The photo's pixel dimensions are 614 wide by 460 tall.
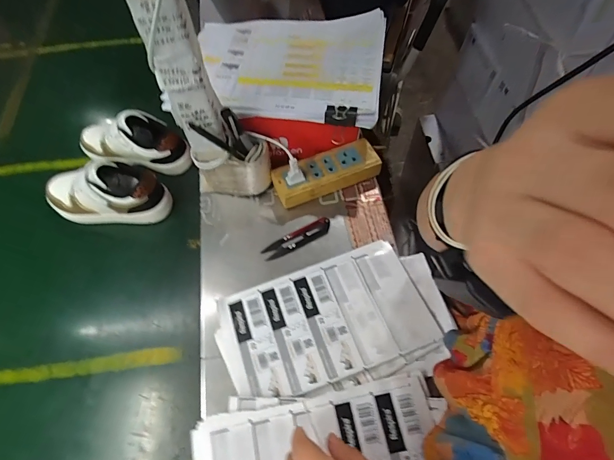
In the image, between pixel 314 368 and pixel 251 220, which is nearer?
pixel 314 368

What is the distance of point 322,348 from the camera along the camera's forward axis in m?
0.415

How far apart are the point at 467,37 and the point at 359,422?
0.988 meters

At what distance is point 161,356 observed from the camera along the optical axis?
0.447 metres

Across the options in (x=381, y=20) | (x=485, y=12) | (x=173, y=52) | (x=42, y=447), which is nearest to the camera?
(x=173, y=52)

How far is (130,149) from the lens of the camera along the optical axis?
1.801ft

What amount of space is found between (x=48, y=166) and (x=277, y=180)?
410mm

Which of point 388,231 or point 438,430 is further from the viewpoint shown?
point 388,231

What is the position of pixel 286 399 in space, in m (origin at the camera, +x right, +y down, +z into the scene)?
(-0.022, 0.182, 0.380)

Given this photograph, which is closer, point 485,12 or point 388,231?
point 388,231

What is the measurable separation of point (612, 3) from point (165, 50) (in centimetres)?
64.1

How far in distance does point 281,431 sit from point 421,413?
0.147 meters

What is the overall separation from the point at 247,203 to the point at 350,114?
194mm

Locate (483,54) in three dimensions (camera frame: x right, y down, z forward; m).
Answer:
(0.427, -0.426, 0.886)

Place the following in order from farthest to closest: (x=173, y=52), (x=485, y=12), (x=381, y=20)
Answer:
(x=485, y=12), (x=381, y=20), (x=173, y=52)

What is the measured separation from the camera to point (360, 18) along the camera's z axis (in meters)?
0.556

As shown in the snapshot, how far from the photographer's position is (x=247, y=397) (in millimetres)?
381

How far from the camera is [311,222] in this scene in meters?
0.513

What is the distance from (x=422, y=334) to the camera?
41.5 cm

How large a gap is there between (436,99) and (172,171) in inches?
56.30

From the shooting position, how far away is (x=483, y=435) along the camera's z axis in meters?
0.319

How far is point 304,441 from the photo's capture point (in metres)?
0.278

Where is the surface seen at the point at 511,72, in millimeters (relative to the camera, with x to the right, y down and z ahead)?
(404, -313, 728)
